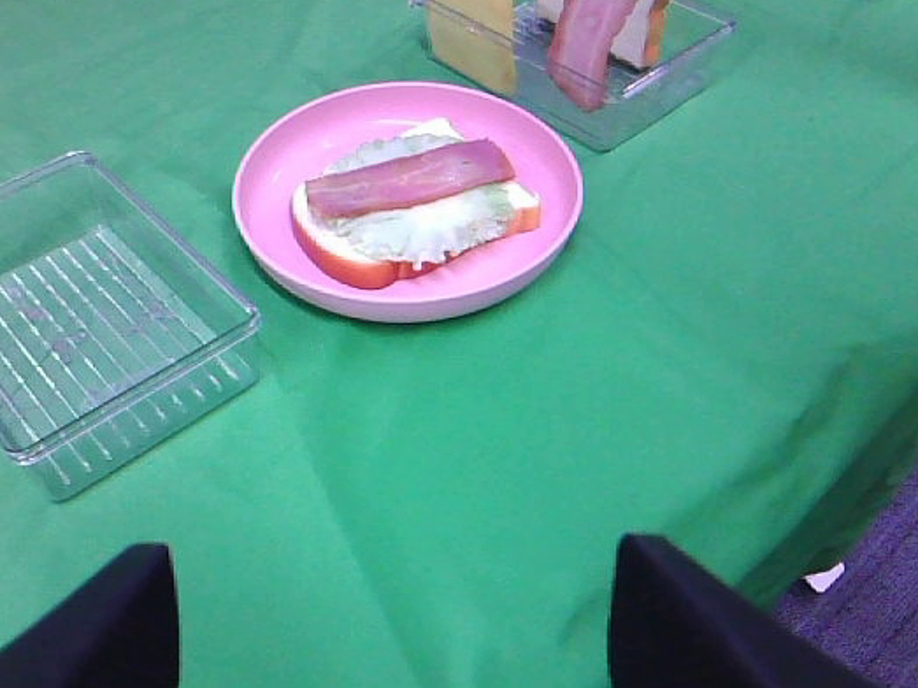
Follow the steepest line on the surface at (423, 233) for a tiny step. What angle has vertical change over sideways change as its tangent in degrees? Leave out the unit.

10

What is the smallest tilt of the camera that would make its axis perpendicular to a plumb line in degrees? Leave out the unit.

48

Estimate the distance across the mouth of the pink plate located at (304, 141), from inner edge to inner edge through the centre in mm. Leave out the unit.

195

